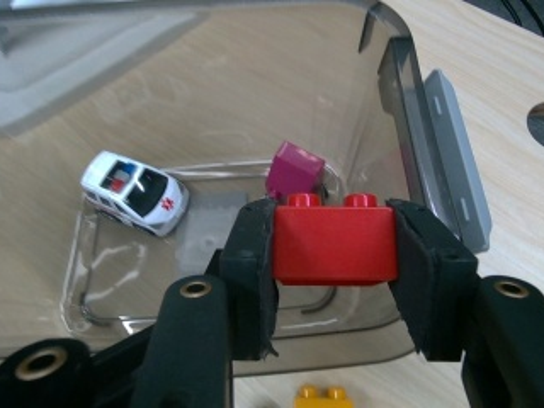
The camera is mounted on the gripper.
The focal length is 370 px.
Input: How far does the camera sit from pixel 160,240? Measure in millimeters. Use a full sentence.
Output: The image puts pixel 160,240 at a depth of 268 millimetres.
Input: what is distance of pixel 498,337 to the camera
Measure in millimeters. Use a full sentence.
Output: Pixel 498,337 appears at a camera distance of 57 millimetres.
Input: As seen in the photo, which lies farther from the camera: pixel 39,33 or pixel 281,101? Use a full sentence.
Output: Out of pixel 39,33 and pixel 281,101, the one further from the camera is pixel 281,101.
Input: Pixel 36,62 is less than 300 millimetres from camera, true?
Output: yep
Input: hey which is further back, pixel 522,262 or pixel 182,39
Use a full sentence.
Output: Comparing pixel 182,39 and pixel 522,262, the more distant object is pixel 522,262.
